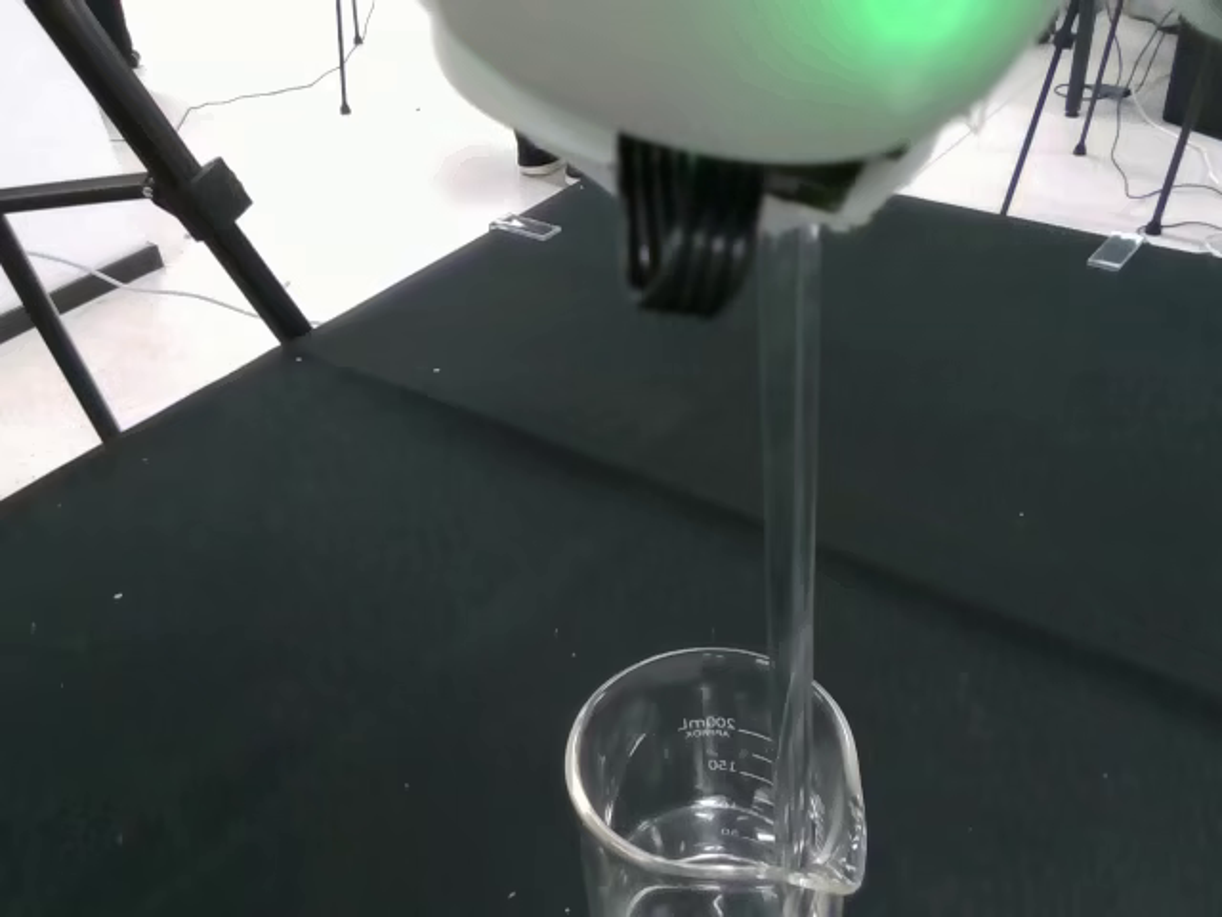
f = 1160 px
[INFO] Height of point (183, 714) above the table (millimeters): 0
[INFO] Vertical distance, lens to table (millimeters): 312
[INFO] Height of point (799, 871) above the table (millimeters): 90
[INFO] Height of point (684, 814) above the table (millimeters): 40
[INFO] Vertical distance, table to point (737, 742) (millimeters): 64
